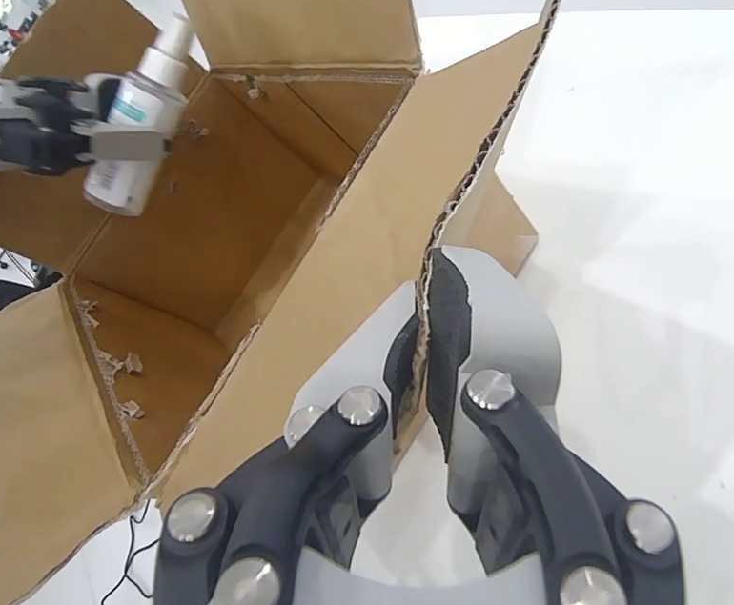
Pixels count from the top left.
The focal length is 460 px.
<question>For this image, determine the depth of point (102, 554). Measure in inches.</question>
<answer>64.5in</answer>
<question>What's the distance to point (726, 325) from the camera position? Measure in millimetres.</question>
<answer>220mm</answer>
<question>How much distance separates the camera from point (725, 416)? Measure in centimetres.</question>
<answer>20.6cm</answer>
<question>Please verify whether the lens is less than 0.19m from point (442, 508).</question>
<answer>Nope</answer>
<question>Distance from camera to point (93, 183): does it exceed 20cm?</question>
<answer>Yep</answer>
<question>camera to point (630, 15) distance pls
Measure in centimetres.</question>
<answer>33.7cm</answer>
